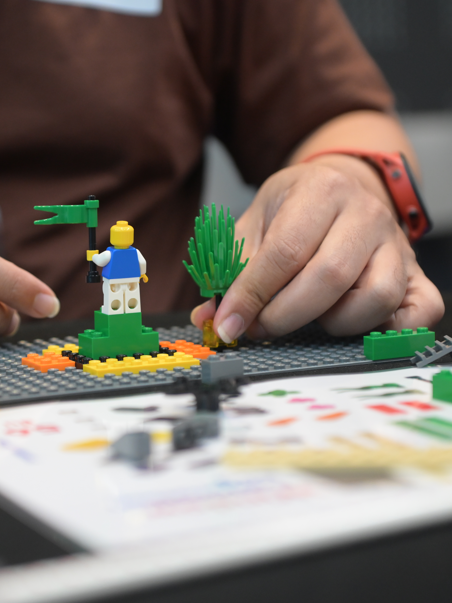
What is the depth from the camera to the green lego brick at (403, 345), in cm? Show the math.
Edge pixels: (363, 347), (435, 339)
True size parallel to the image plane ≈ 3.2 cm
Size in the image = √((435 - 363)² + (347 - 339)²) = 72 px
Focal length ≈ 1760 px
Depth = focal length · true size / size in the image = 1760 · 3.2 / 72 = 78.2 cm
